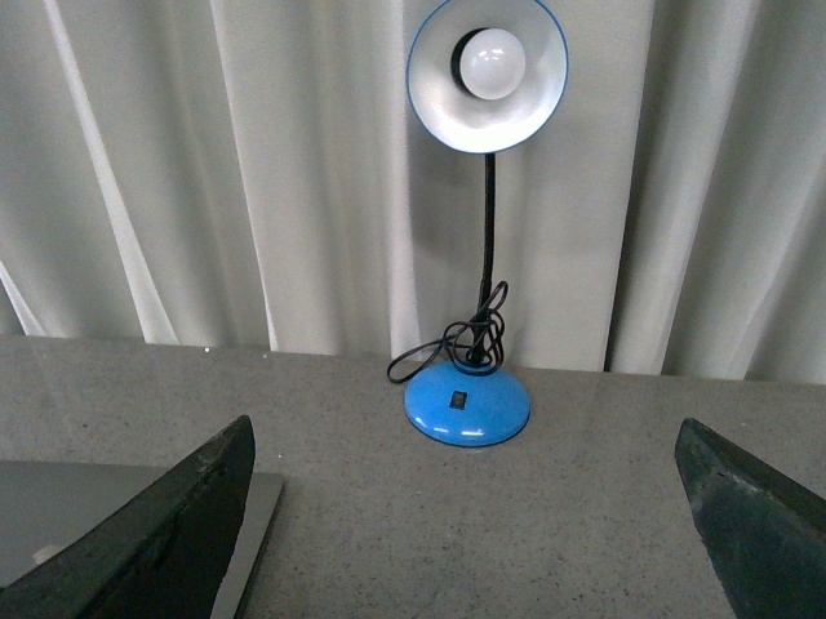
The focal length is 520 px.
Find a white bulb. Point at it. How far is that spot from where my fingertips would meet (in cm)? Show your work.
Where the fingertips would meet: at (454, 431), depth ~ 10.0 cm
White bulb: at (492, 63), depth ~ 36.9 cm
Forward = object depth - fingertip depth = 36.9 - 10.0 = 26.9 cm
Right of the fingertips ~ 4.9 cm
Down from the fingertips ~ -20.5 cm
Straight-line distance = sqrt(forward**2 + right**2 + down**2) = sqrt(26.9**2 + 4.9**2 + (-20.5)**2) = 34.2 cm
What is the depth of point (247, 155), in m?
0.528
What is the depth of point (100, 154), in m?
0.537
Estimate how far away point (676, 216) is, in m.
0.521
